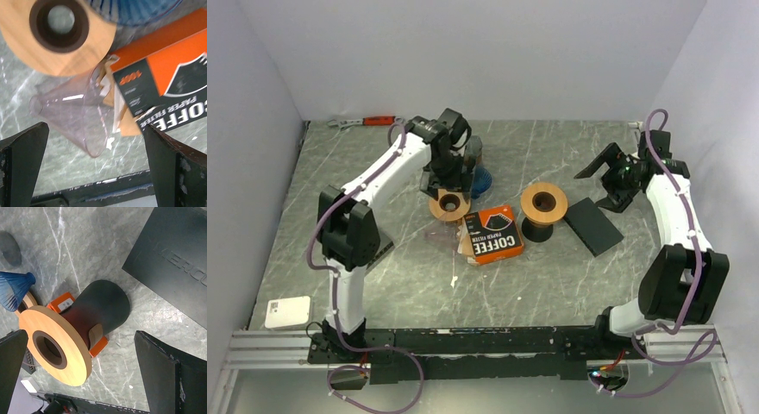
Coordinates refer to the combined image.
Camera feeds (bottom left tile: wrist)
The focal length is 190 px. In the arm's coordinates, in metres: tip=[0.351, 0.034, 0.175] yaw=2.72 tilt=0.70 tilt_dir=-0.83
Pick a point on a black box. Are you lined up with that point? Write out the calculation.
Black box: pixel (204, 267)
Where the gripper would land if it went straight down: (150, 275)
Gap right in the picture ≈ 0.055 m
Gap up in the picture ≈ 0.024 m
Picture right, in the arm's axes = (cos(yaw), sin(yaw)) = (cos(2.72), sin(2.72)) = (-0.912, 0.409)
Picture up, in the arm's axes = (-sin(yaw), cos(yaw)) = (-0.409, -0.912)
Move = gap right · picture right + gap up · picture up = 0.055 · (-0.912, 0.409) + 0.024 · (-0.409, -0.912) = (-0.060, 0.001) m
New position = tip + move = (0.351, 0.034) + (-0.060, 0.001) = (0.291, 0.035) m
Distance to move = √((-0.060)² + 0.001²) = 0.060 m
Lined up (within 0.02 m)? 0.060 ≥ 0.02, so no
